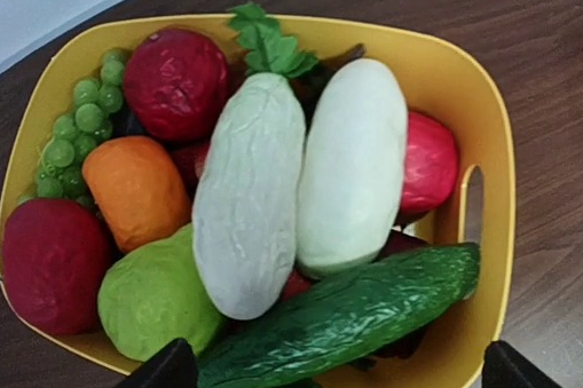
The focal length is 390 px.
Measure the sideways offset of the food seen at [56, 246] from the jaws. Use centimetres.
left: 14.5
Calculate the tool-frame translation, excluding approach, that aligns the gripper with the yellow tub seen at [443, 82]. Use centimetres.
right: 6.6, then up: 3.9
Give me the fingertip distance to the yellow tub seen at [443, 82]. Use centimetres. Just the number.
18.8
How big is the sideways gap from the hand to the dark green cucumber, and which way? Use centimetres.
right: 0.8
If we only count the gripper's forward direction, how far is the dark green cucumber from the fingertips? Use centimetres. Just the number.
6.2
